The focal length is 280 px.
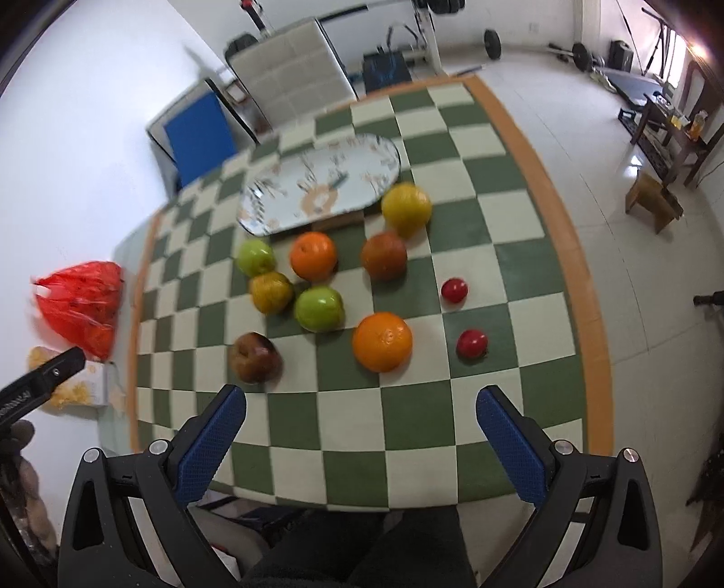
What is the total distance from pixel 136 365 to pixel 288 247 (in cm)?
46.7

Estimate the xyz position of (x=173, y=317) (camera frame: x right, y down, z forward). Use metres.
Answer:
(-0.368, 0.021, 0.462)

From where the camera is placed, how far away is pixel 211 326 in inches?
16.42

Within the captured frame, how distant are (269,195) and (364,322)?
0.30m

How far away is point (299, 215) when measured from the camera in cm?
40.3

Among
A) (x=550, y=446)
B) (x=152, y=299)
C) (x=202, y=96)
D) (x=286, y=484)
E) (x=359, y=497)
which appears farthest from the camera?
(x=202, y=96)

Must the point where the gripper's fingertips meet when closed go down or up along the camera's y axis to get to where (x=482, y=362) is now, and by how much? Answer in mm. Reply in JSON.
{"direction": "down", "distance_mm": 24}

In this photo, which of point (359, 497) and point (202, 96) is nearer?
point (359, 497)

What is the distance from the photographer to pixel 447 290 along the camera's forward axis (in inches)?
11.53

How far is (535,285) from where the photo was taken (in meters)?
0.28

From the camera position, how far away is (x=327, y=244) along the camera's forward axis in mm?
340

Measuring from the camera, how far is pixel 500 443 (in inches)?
3.44

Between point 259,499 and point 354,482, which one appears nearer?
point 354,482

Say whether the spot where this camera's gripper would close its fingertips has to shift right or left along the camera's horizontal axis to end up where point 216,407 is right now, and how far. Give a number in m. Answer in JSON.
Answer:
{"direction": "left", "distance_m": 0.056}

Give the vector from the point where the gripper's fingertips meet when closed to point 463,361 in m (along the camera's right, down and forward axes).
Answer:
(0.112, 0.023, 0.157)

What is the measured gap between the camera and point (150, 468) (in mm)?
55

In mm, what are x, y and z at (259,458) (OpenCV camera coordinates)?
(-140, 211, 330)

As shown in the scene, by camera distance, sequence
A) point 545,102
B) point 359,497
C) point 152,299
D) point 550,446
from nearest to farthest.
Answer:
1. point 550,446
2. point 359,497
3. point 152,299
4. point 545,102

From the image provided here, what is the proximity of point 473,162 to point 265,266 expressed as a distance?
0.34m

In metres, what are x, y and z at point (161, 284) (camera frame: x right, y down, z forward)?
(-0.440, -0.051, 0.507)

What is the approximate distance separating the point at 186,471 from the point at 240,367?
0.875ft

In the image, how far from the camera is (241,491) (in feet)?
1.06

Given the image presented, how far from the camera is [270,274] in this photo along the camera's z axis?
348mm

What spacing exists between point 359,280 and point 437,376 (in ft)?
0.50

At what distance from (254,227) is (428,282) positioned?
0.932ft

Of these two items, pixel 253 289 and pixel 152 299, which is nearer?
pixel 253 289

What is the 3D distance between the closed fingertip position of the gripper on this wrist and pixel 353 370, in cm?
19.8
